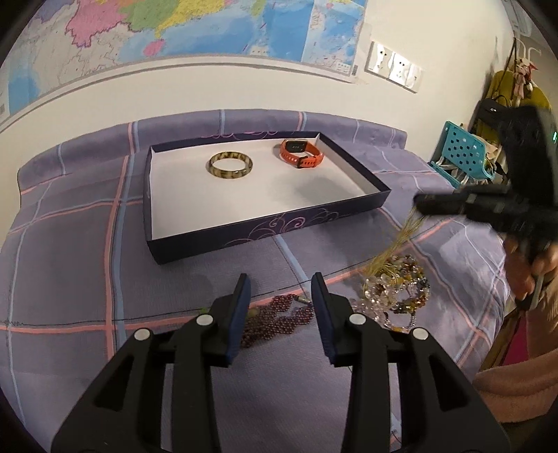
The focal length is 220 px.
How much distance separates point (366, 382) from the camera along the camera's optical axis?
4.5 cm

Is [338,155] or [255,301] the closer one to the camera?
[255,301]

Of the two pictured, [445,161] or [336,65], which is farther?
[445,161]

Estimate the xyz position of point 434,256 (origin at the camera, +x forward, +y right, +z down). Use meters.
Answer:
(0.236, 0.211, 0.043)

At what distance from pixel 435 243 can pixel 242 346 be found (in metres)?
0.288

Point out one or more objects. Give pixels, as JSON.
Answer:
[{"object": "map", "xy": [174, 31]}, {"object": "tortoiseshell bangle", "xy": [230, 165]}, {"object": "orange watch band", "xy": [301, 158]}, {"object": "dark red beaded necklace", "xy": [275, 319]}, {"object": "turquoise chair", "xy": [460, 153]}, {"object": "purple plaid cloth", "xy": [70, 261]}]

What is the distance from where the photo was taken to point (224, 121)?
1.170ft

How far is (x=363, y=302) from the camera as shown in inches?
7.01

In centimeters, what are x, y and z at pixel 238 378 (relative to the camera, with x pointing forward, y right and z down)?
(11.7, -2.9, 10.5)

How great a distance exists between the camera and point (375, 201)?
269 millimetres

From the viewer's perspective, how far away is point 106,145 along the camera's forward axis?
0.267 meters

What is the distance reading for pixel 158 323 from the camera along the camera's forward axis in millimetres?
131

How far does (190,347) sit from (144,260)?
0.140 metres

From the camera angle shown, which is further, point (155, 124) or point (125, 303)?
point (155, 124)

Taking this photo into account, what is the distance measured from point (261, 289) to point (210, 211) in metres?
0.104

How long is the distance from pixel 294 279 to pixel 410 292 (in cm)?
12.7

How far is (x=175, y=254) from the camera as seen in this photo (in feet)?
0.553

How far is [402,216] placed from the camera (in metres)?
0.287
